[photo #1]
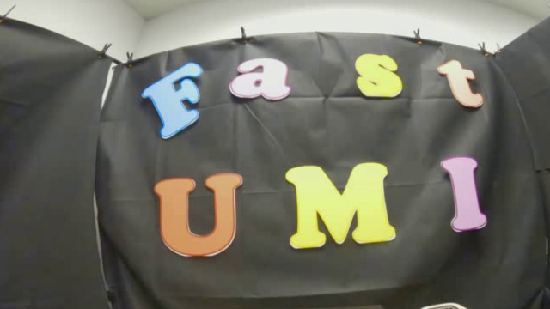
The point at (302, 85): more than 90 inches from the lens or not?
no
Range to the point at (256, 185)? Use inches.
36.1 inches
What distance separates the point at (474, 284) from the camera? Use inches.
28.3 inches
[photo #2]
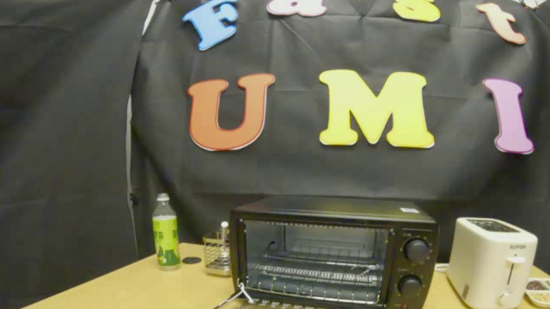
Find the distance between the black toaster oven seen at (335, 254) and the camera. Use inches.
23.6 inches
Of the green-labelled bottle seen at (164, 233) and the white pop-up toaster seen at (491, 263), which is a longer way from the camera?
the green-labelled bottle
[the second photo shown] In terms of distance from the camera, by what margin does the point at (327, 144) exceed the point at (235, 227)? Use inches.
14.9 inches
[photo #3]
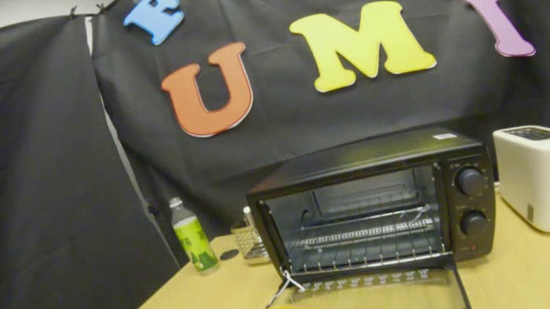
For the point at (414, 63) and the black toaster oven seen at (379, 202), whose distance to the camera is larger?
the point at (414, 63)
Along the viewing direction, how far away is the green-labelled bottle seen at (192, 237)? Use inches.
22.0 inches
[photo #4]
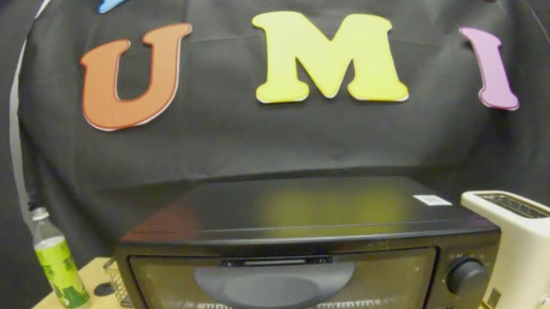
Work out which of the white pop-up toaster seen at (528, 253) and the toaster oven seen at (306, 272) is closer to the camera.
the toaster oven
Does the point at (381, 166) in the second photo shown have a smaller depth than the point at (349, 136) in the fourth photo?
no
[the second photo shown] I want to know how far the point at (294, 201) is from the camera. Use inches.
22.0 inches
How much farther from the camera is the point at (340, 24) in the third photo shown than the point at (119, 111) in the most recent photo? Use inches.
5.8 inches
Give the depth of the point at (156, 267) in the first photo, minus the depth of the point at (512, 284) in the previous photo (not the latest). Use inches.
22.9 inches
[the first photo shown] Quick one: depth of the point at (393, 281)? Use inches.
29.1 inches
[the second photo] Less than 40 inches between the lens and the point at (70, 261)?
yes
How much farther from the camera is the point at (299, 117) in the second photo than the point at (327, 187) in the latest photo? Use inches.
20.7 inches
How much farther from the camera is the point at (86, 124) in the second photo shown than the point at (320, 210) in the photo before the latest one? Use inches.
7.9 inches
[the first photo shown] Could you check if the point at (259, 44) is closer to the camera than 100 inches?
yes
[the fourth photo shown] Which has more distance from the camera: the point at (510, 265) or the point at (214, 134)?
the point at (214, 134)
